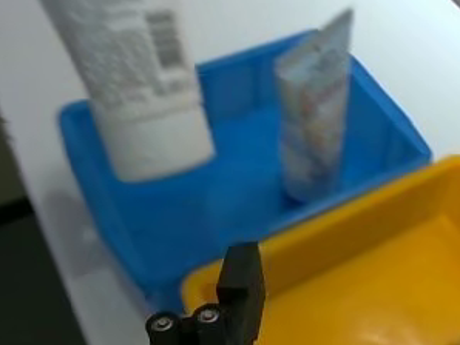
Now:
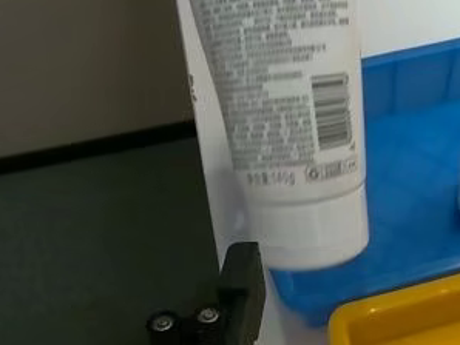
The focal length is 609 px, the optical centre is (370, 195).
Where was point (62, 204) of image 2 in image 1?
out of view
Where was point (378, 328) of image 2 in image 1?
hidden
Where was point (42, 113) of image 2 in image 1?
out of view
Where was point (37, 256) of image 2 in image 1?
out of view
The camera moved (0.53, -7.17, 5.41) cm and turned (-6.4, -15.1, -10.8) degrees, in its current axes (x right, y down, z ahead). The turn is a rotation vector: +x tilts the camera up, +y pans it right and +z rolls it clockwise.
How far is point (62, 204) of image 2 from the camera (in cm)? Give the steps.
Match in image 1: out of view, so can't triangulate
Depth by eye ≈ 133.6 cm
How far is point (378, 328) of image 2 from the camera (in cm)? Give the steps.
Match in image 1: hidden, so can't triangulate
Depth by eye ≈ 38.3 cm
